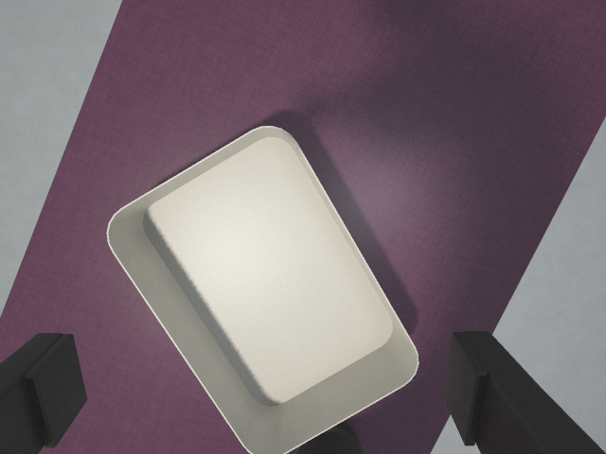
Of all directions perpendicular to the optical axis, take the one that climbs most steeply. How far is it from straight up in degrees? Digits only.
82
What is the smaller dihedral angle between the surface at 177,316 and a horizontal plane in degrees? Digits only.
90
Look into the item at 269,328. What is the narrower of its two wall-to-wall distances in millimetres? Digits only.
196
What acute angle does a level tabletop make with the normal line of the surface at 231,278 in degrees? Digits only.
90
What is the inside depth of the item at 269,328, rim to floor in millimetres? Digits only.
92
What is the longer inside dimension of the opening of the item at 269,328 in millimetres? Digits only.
288
